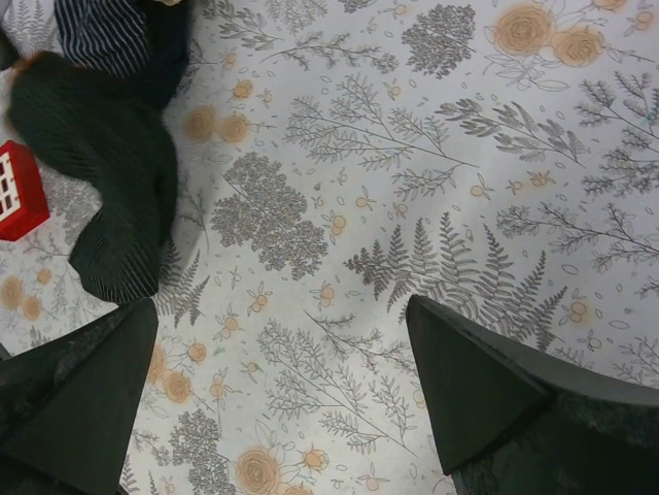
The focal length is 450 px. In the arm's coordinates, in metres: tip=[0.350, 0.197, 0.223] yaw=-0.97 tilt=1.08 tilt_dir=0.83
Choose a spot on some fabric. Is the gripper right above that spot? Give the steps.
Fabric: pixel (104, 141)
Going straight down, the gripper lands at: (393, 316)
Offset right in the image ≈ -0.193 m
Offset up in the image ≈ 0.132 m
Image right, in the arm's axes = (cos(yaw), sin(yaw)) = (cos(-0.97), sin(-0.97)) = (0.565, -0.825)
Image up, in the arm's axes = (-sin(yaw), cos(yaw)) = (0.825, 0.565)
Move = offset right × image right + offset up × image up = -0.193 × (0.565, -0.825) + 0.132 × (0.825, 0.565) = (0.000, 0.234) m
New position = tip + move = (0.350, 0.197) + (0.000, 0.234) = (0.350, 0.431) m
Length of the move = √(0.000² + 0.234²) = 0.234 m
Lined up (within 0.02 m)? 0.234 ≥ 0.02, so no
